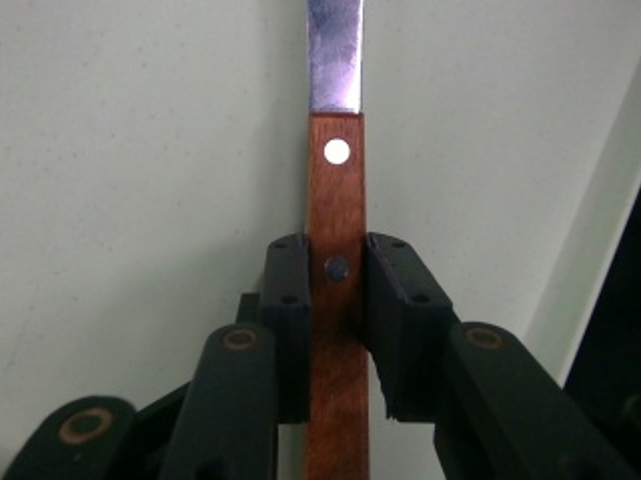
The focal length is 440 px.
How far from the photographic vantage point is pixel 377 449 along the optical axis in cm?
13.0

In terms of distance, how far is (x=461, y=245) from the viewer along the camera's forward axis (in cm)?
14.3

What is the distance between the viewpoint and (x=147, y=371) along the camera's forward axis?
0.102m

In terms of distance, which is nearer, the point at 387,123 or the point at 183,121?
the point at 183,121

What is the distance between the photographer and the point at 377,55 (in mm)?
132

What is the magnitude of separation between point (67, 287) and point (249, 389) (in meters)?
0.064

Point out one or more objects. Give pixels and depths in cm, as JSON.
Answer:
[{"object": "green tray", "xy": [77, 201], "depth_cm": 9.8}]

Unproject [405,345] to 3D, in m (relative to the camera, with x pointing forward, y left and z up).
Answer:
(0.072, -0.014, -0.017)

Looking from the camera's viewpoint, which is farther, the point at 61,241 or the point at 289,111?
the point at 289,111

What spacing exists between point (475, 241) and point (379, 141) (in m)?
0.047

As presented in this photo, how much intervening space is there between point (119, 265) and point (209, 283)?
22 millimetres

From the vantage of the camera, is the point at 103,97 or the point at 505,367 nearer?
the point at 505,367

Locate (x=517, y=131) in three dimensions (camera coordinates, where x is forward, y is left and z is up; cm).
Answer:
(15.5, -6.9, 3.8)

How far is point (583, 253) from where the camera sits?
15.8 centimetres

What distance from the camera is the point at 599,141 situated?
6.86 inches

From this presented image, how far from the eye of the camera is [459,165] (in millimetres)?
144

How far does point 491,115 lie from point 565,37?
0.171 ft

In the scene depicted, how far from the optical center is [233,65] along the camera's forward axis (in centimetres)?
11.4
